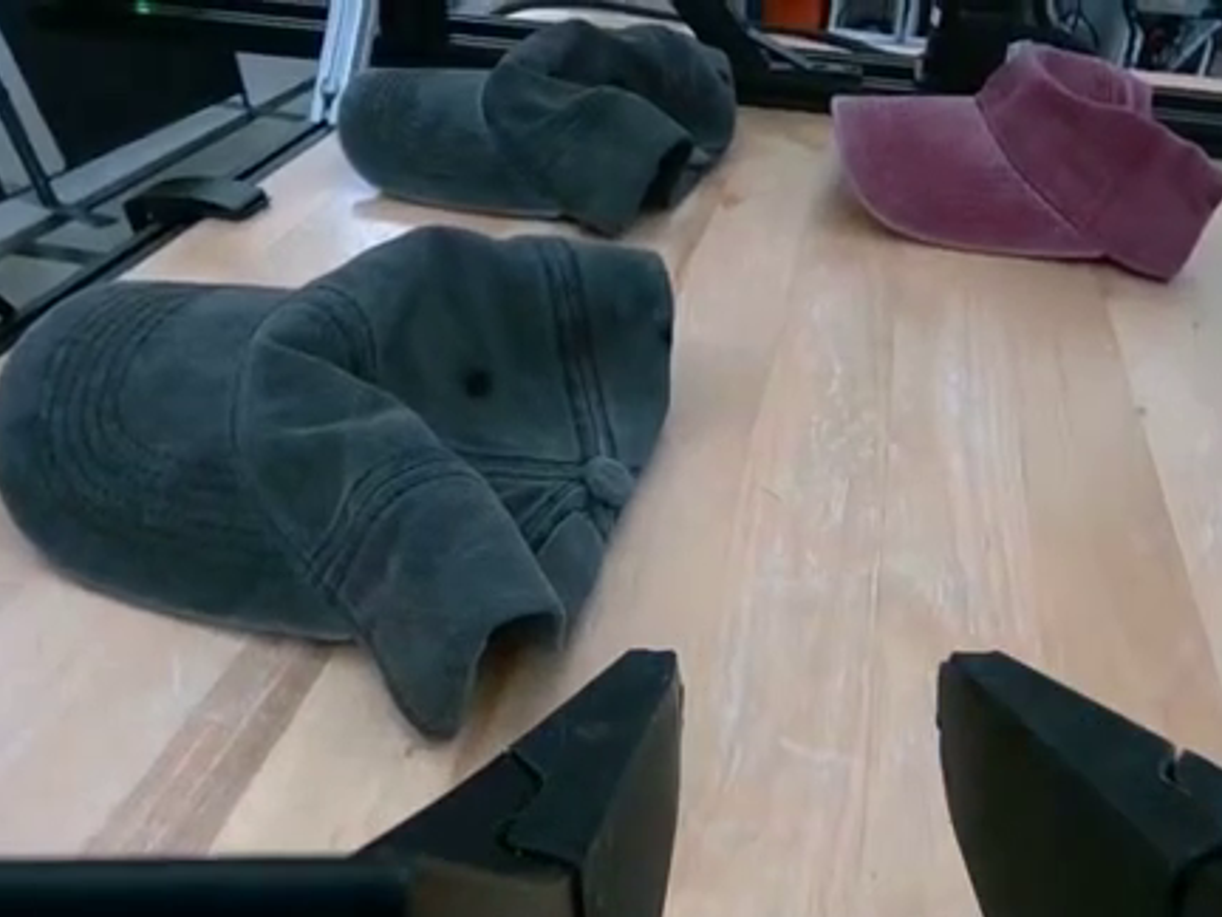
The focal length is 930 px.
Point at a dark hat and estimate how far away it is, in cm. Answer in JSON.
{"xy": [581, 137], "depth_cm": 43.4}
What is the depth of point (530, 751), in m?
0.076
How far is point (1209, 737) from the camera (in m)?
0.236
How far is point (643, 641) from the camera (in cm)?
25.1
